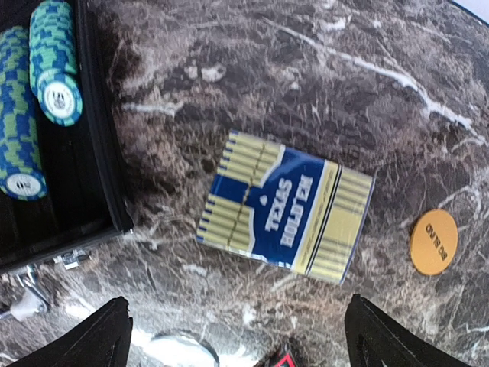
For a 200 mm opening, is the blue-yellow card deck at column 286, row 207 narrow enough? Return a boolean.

true

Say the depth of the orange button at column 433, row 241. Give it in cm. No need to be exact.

about 15 cm

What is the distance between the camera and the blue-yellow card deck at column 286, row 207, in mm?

about 142 mm

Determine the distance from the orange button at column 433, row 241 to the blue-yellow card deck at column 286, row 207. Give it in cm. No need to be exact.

about 12 cm

